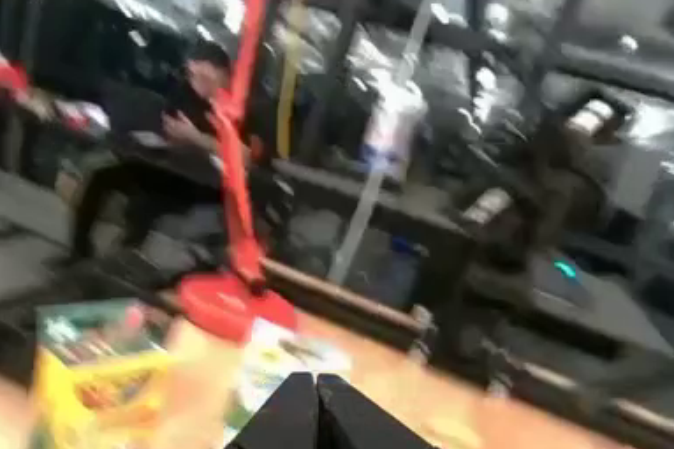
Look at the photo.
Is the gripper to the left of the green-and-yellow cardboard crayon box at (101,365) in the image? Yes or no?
No
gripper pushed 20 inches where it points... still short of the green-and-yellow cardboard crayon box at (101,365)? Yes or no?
No
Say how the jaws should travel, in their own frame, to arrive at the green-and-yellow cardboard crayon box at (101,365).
Left: 3.8 inches / down: 3.4 inches / forward: 7.3 inches
